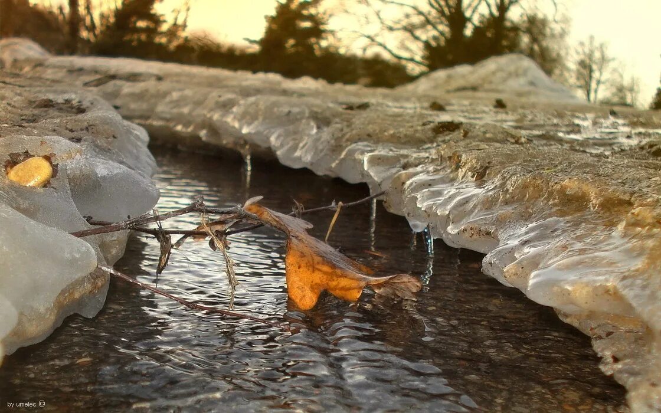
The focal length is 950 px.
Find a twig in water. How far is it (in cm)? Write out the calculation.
Position in the image: (188, 302)
Edge pixels: (98, 267), (287, 330)
Apparent span = √((287 - 98)² + (330 - 267)²) = 199 px
Physical span ≈ 10.7 cm
Distance = focal length × physical span / apparent span = 950 × 10.7 / 199 = 51.1 cm
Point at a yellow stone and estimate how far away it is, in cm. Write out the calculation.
Position in the image: (32, 172)
Edge pixels: (6, 176), (52, 169)
Apparent span = √((52 - 6)² + (176 - 169)²) = 47 px
Physical span ≈ 2.6 cm
Distance = focal length × physical span / apparent span = 950 × 2.6 / 47 = 52.6 cm
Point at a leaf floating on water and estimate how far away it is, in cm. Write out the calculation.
Position in the image: (326, 266)
Edge pixels: (246, 209), (411, 298)
Apparent span = √((411 - 246)² + (298 - 209)²) = 187 px
Physical span ≈ 10.8 cm
Distance = focal length × physical span / apparent span = 950 × 10.8 / 187 = 54.9 cm
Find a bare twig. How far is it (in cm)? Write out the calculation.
Position in the image: (200, 209)
Edge pixels: (71, 233), (383, 193)
Apparent span = √((383 - 71)² + (233 - 193)²) = 315 px
Physical span ≈ 17.6 cm
Distance = focal length × physical span / apparent span = 950 × 17.6 / 315 = 53.1 cm
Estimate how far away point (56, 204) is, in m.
0.54
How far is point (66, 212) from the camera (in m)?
0.54
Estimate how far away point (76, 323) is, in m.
0.52
